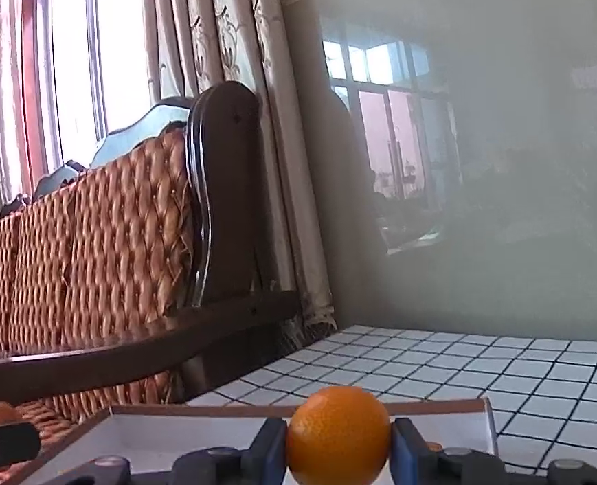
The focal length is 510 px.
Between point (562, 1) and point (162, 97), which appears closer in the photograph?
point (562, 1)

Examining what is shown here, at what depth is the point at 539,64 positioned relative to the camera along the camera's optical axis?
21.54 inches

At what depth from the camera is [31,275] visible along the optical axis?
1.25 metres

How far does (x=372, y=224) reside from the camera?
75.6cm

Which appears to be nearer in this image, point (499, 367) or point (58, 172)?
point (499, 367)

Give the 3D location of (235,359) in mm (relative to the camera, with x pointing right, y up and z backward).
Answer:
(-90, -163, -706)

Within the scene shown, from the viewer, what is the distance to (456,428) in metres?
0.33

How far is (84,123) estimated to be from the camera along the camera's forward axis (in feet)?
5.29

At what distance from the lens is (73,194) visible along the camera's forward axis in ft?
3.55

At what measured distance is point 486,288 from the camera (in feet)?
2.09

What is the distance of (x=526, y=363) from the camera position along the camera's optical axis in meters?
0.49

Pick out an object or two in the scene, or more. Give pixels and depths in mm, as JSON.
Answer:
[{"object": "small orange", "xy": [339, 442], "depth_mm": 119}]

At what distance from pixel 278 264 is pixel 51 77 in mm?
1567

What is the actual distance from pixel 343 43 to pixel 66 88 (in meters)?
1.37

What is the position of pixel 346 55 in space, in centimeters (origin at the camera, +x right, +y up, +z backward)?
(6.8, 28.7, -74.5)

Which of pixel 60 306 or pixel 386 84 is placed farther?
pixel 60 306

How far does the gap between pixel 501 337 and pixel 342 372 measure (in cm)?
20.5

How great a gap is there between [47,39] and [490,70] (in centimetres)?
188.3
